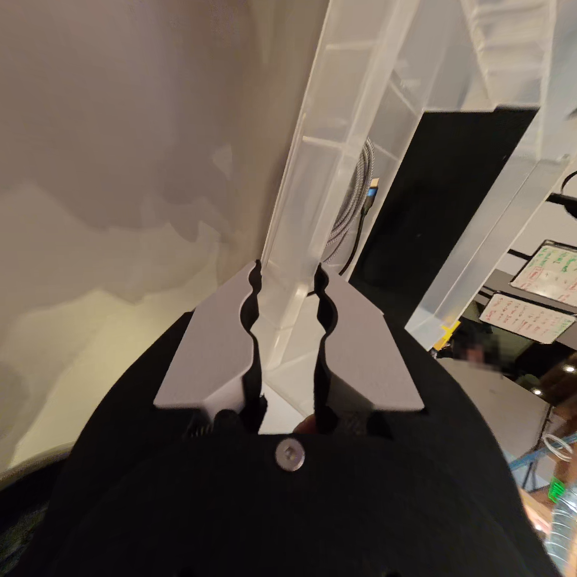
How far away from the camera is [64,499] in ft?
0.152

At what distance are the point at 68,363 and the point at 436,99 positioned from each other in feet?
1.035

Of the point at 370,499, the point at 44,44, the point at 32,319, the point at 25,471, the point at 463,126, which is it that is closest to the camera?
the point at 370,499

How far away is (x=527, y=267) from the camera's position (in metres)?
1.105

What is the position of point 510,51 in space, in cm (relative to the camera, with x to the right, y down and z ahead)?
(14.7, -15.7, 16.0)

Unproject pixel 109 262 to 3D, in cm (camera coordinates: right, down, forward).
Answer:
(-8.1, -1.2, 10.9)

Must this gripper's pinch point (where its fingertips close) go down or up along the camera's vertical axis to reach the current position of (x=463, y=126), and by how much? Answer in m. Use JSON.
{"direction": "up", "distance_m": 0.110}

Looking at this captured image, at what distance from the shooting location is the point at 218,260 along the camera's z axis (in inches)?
5.81

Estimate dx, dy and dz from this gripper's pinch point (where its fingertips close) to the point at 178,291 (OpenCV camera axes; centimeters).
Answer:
(-6.4, 1.6, -1.2)

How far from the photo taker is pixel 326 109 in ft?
0.359

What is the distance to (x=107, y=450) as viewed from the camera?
2.10 inches

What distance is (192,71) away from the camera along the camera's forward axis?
94mm

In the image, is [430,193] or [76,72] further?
[430,193]

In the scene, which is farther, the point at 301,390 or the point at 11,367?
the point at 301,390

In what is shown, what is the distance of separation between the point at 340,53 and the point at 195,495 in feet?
0.505

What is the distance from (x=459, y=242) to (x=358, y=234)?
0.609 feet

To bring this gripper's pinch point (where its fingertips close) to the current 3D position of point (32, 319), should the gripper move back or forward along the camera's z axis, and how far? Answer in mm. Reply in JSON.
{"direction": "back", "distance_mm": 52}

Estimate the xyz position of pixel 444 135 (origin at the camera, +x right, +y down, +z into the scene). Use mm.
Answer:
(126, -125, 197)

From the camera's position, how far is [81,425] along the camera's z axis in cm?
14.3

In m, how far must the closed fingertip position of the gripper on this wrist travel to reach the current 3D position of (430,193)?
0.151

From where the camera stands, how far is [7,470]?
126 mm

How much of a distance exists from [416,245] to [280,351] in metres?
0.161

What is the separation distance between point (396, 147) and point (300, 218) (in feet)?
0.475

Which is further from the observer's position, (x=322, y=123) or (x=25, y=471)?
(x=25, y=471)

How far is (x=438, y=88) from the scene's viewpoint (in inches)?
7.73

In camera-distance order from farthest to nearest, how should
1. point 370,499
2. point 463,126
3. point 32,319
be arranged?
point 463,126 > point 32,319 > point 370,499

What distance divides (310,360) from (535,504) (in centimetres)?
495.9
